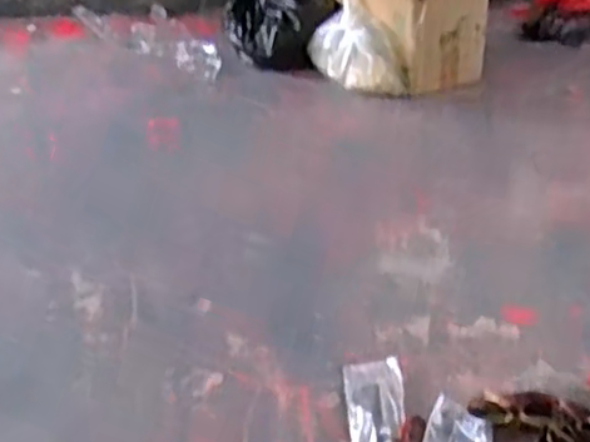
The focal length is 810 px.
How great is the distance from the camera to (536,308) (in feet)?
3.782

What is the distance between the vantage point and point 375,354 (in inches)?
43.51

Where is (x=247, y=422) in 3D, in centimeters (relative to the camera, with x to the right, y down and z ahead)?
(-6.0, 25.6, 101.6)

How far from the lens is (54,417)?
1045 millimetres

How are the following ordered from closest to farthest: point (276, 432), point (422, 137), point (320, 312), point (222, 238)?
point (276, 432) < point (320, 312) < point (222, 238) < point (422, 137)

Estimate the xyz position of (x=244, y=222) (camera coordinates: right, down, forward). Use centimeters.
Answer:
(-8.4, 0.2, 136.8)

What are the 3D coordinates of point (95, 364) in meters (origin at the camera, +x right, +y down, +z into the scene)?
(-0.273, 0.198, 1.116)

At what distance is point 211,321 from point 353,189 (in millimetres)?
401

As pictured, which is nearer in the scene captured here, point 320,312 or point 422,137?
point 320,312

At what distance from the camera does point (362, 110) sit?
1634 mm

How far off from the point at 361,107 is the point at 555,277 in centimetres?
59.4

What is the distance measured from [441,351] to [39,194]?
2.521ft

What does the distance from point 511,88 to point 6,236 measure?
102.0 cm

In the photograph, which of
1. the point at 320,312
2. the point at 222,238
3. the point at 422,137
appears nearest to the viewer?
the point at 320,312

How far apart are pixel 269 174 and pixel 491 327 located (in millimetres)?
532

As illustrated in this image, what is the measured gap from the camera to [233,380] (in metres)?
1.080

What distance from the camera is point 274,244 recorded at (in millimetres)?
1312

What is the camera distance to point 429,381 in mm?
1055

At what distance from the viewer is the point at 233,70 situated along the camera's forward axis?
5.776 ft

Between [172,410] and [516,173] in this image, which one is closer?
[172,410]

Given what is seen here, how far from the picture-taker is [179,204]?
140.5 cm

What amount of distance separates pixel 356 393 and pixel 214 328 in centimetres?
24.4

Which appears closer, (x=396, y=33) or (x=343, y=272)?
(x=343, y=272)
